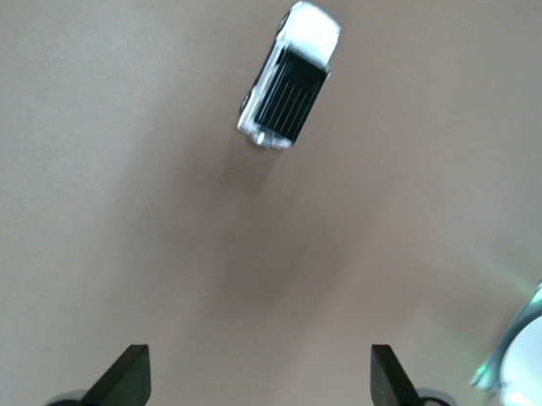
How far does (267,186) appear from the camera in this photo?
0.386 m

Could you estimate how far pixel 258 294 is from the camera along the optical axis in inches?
16.25

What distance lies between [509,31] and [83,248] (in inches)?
20.29

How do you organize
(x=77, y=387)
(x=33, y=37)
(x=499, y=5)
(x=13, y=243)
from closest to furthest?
(x=33, y=37) → (x=13, y=243) → (x=77, y=387) → (x=499, y=5)

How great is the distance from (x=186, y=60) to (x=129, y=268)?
20.2cm

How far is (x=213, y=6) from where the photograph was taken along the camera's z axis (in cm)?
33.2

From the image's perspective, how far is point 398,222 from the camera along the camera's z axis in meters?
0.444

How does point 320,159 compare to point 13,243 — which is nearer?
point 13,243

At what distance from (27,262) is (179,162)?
0.160 metres

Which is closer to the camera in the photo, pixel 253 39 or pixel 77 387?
pixel 253 39

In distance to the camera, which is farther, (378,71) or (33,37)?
(378,71)

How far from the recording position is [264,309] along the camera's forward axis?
42.0 cm

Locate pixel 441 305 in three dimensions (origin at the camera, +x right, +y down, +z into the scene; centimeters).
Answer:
(23.2, 14.0, 49.8)

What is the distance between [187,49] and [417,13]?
0.241 m

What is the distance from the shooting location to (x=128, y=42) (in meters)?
0.320

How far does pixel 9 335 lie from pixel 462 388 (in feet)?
1.943

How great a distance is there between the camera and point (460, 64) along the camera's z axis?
16.42 inches

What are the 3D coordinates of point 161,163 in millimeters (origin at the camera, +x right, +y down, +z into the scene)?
(-101, -37, 351)

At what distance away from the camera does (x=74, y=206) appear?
339mm

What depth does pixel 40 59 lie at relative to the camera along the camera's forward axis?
1.003 feet

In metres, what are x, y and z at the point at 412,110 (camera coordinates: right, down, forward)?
(0.158, -0.103, 0.414)

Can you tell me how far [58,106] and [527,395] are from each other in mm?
699

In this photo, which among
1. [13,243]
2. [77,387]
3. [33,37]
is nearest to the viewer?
[33,37]
